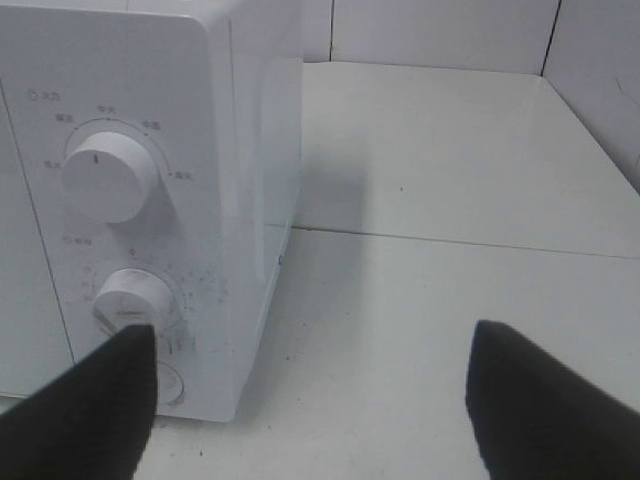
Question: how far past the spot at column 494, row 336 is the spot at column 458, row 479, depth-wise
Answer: 0.226 m

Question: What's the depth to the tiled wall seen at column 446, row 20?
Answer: 0.976 m

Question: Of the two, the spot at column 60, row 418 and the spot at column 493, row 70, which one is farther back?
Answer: the spot at column 493, row 70

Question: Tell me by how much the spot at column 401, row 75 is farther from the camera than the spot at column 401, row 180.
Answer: 0.357 m

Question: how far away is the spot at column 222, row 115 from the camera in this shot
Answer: 0.247 m

